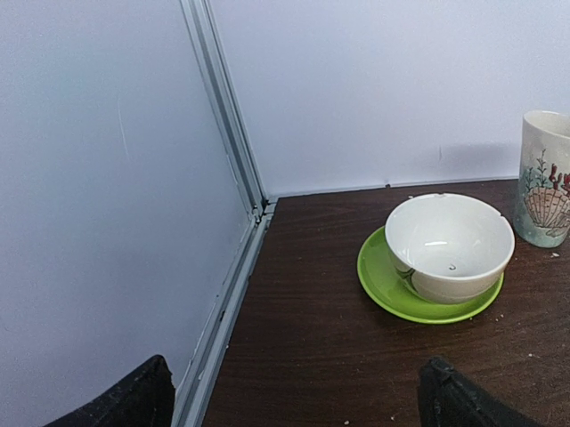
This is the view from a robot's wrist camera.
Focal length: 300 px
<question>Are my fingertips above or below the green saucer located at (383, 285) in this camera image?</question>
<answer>Below</answer>
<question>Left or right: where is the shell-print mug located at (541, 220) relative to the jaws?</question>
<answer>Right</answer>
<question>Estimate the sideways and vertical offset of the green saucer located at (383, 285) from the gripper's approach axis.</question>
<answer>0.084m right and 0.080m down</answer>
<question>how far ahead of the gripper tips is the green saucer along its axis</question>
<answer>0.162m</answer>
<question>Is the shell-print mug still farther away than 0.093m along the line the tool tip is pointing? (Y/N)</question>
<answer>Y</answer>
